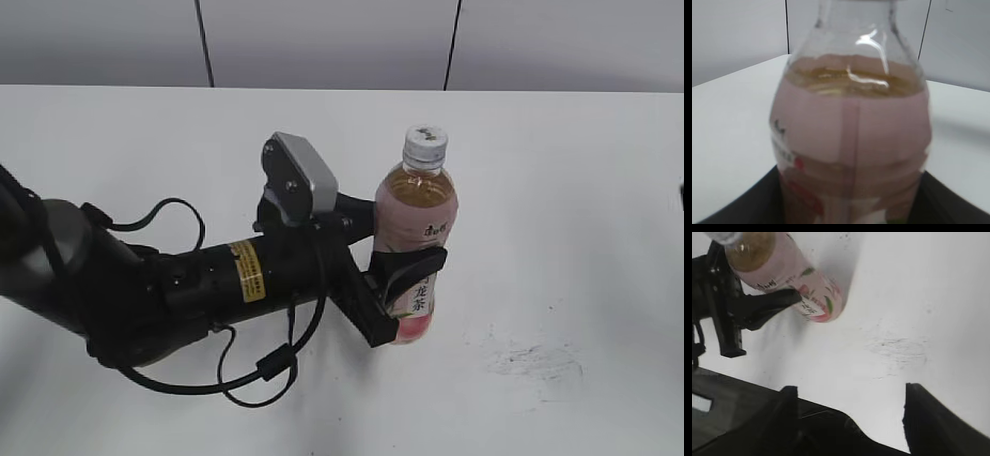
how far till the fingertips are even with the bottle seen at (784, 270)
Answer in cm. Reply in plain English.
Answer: About 15.7 cm along the axis.
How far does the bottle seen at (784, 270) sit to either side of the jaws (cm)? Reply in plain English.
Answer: Approximately 6.0 cm to the left.
